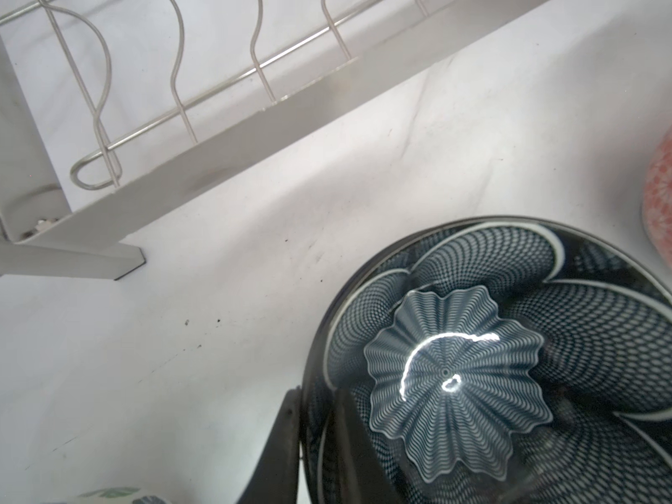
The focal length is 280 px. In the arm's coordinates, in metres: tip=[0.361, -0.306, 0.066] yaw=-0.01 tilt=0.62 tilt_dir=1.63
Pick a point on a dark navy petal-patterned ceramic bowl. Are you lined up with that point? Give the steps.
Dark navy petal-patterned ceramic bowl: pixel (525, 366)
Spot straight below the gripper: (316, 408)
Offset right in the image ≈ 0.086 m
Offset up in the image ≈ 0.007 m
Image right, in the arm's axes = (cos(yaw), sin(yaw)) = (cos(-0.01), sin(-0.01)) = (1.000, -0.010)
Image up, in the arm's axes = (-sin(yaw), cos(yaw)) = (0.010, 1.000)
Move = offset right × image right + offset up × image up = 0.086 × (1.000, -0.010) + 0.007 × (0.010, 1.000) = (0.086, 0.006) m
New position = tip + move = (0.361, -0.306) + (0.086, 0.006) = (0.447, -0.300) m
Distance to move = √(0.086² + 0.006²) = 0.086 m
Lined up (within 0.02 m)? 0.086 ≥ 0.02, so no
